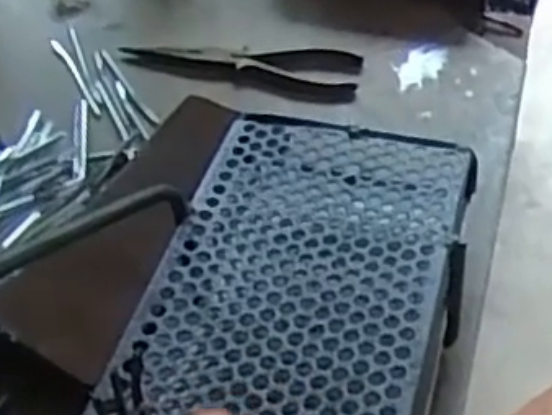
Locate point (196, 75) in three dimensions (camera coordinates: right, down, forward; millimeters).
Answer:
(-61, -102, 768)

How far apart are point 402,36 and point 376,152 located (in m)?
0.265

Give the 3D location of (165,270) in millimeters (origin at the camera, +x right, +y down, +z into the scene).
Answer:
(-57, 33, 518)

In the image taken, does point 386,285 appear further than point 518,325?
No

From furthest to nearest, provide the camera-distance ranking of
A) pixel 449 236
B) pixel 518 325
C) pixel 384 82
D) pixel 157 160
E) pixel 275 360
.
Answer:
pixel 518 325 → pixel 384 82 → pixel 157 160 → pixel 449 236 → pixel 275 360

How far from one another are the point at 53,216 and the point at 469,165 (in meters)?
0.269

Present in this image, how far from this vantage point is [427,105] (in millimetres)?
744

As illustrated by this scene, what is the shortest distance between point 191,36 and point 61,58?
0.105m

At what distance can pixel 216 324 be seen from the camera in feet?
1.616

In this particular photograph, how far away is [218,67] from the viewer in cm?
77.2

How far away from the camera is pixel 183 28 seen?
0.807m

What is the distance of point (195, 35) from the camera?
800 millimetres

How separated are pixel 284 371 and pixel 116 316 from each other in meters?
0.178

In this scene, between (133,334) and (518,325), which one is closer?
(133,334)

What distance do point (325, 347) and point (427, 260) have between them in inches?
3.00

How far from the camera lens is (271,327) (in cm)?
49.2

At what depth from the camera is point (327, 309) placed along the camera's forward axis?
49.7 cm

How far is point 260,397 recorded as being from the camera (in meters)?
0.462

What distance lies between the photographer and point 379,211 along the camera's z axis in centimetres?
54.3

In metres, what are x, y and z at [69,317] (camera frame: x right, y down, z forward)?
(-0.126, 0.067, 0.615)

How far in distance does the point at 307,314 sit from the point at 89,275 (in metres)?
0.176

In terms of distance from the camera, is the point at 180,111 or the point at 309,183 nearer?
the point at 309,183

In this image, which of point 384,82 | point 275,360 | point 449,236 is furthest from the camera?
point 384,82
